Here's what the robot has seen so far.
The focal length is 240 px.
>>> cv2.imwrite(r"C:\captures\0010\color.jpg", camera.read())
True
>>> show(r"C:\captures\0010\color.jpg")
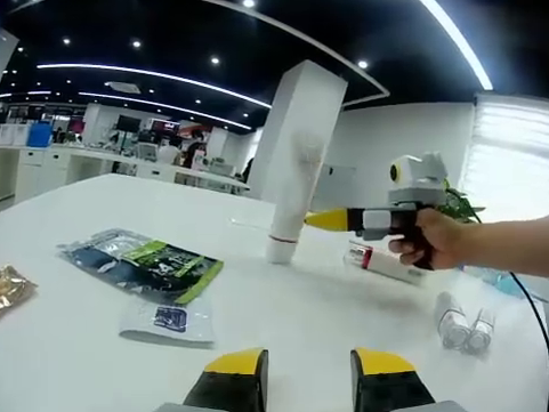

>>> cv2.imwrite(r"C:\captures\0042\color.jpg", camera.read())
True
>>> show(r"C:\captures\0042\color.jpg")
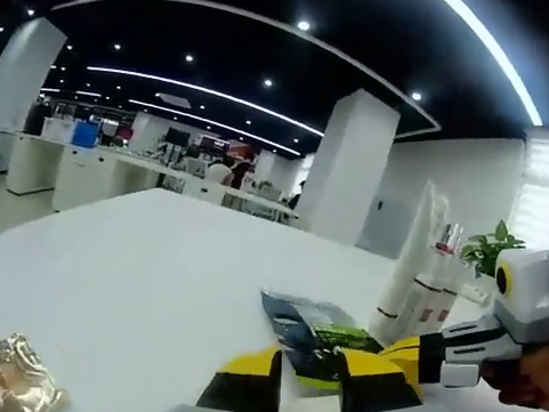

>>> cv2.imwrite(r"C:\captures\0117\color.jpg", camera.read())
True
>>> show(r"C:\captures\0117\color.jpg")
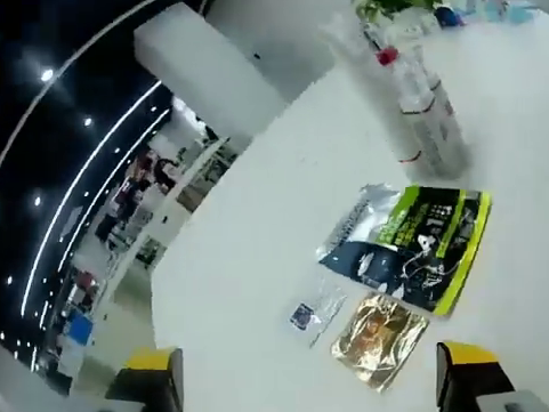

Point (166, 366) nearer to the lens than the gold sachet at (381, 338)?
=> Yes
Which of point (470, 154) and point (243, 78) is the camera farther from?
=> point (243, 78)
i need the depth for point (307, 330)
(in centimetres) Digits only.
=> 19.6
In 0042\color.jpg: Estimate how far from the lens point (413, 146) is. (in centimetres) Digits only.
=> 334.9
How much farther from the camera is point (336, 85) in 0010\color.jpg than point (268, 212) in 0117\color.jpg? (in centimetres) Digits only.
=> 250.6
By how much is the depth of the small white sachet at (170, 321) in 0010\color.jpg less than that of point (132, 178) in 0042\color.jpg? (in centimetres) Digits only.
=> 236.5
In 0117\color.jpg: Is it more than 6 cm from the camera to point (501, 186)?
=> Yes
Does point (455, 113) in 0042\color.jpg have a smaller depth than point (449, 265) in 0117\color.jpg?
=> No
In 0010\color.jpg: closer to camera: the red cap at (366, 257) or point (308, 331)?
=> point (308, 331)
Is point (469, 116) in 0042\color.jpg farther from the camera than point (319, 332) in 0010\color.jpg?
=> Yes
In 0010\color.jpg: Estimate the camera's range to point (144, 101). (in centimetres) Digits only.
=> 540.2
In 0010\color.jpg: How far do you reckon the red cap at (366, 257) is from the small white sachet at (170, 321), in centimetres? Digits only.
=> 34.6
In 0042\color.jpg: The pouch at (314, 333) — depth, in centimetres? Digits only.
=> 19.6
